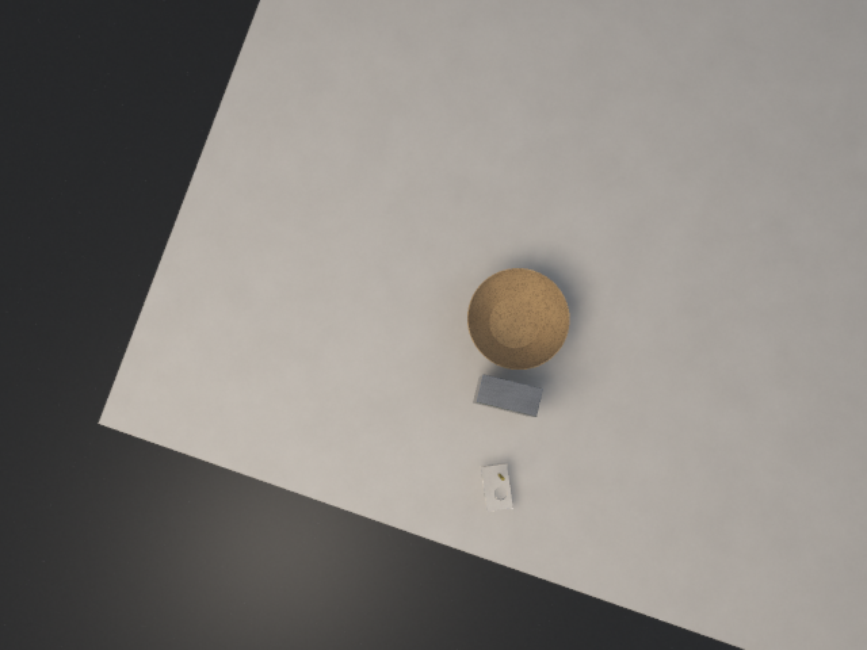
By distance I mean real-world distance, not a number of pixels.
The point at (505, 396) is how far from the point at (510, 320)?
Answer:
approximately 15.4 centimetres
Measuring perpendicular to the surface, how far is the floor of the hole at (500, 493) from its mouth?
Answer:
approximately 0.7 centimetres
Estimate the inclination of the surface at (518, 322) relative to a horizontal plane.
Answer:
approximately 0 deg
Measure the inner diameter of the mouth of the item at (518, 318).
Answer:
approximately 14.0 centimetres
